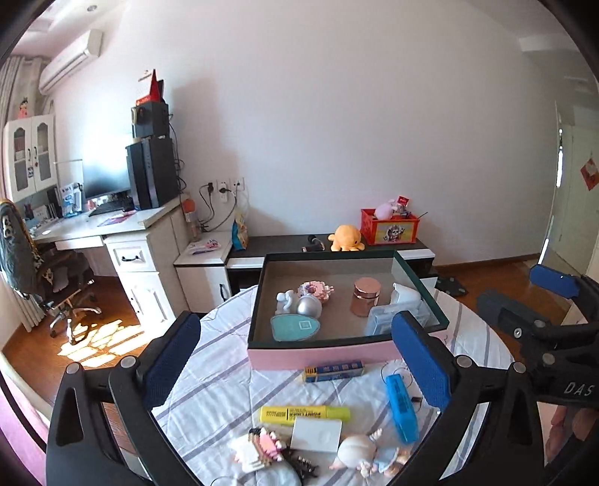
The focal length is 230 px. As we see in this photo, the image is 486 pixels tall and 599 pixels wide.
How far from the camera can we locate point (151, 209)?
3.410 ft

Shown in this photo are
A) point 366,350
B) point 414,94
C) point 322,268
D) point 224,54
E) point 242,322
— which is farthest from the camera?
point 414,94

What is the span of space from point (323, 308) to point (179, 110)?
1.436m

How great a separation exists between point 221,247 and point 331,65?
128.5cm

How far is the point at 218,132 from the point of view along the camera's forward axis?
47.95 inches

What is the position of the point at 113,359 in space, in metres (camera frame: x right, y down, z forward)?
(-1.095, 0.689, 0.942)

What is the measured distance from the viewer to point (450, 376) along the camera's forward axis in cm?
5.5

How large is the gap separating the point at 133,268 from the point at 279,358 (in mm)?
1047

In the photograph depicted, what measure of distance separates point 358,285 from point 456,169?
1.610m

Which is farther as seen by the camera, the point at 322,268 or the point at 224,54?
the point at 224,54

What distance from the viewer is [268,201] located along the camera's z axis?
1415 mm

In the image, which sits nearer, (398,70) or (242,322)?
(242,322)

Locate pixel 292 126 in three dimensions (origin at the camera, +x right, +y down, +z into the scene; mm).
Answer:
(-9, -707, 1230)

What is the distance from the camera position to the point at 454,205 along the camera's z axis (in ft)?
4.782

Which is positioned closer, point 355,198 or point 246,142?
point 246,142

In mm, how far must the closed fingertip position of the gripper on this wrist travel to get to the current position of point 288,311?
222

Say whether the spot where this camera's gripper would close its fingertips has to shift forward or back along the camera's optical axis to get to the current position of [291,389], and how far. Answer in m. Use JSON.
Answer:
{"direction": "forward", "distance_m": 0.123}

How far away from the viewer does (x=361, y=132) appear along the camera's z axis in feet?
4.118

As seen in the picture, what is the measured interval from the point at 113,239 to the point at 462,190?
7.537 feet

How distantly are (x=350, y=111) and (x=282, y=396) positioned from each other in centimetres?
143.4

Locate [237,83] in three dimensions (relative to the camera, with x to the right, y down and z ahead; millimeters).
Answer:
(-339, -976, 1099)

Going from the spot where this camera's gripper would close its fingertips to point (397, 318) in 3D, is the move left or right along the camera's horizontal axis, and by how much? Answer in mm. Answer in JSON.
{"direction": "right", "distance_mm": 51}

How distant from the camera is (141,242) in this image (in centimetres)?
89.5

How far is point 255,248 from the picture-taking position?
52.79 inches

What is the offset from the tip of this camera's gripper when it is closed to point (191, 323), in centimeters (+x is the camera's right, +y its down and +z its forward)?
(-4.8, 0.1, -3.4)

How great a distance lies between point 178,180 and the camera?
130.1cm

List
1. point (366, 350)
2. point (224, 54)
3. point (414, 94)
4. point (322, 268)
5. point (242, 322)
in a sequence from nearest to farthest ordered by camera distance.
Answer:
point (366, 350)
point (242, 322)
point (322, 268)
point (224, 54)
point (414, 94)
